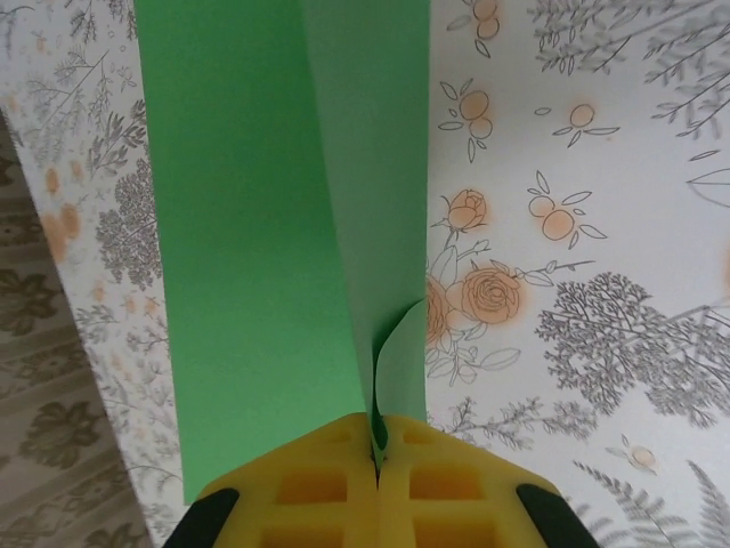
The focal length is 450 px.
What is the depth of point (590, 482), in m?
0.196
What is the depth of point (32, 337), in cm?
43.5
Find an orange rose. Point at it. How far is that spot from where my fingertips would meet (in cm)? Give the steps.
Where the fingertips would meet: pixel (377, 437), depth ≈ 9.4 cm
Orange rose: pixel (487, 296), depth ≈ 20.3 cm
Ahead = object depth - fingertip depth = 20.3 - 9.4 = 10.9 cm
Right of the fingertips ≈ 5.2 cm
Down from the fingertips ≈ -2.5 cm
Distance = sqrt(ahead^2 + right^2 + down^2) = sqrt(10.9^2 + 5.2^2 + (-2.5)^2) = 12.3 cm
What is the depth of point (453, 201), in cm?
20.2
